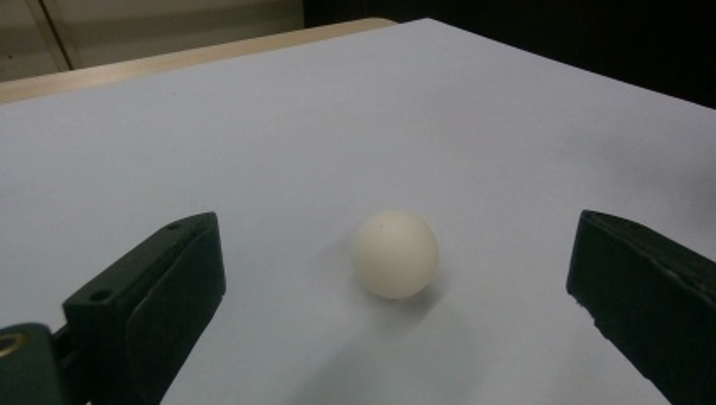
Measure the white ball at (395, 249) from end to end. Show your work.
Physical span ≈ 3.9 cm
Edges: (395, 210), (395, 299)
Apparent span = 299 − 210 = 89 px
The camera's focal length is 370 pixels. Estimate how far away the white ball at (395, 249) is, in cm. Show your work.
Depth = focal length × physical span ÷ apparent span = 370 × 3.9 ÷ 89 = 16.2 cm
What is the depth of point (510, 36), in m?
0.87
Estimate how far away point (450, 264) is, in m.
0.19
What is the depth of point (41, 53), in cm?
112.5
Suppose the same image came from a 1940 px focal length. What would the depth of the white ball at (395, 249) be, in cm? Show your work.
Depth = focal length × physical span ÷ apparent span = 1940 × 3.9 ÷ 89 = 85.0 cm
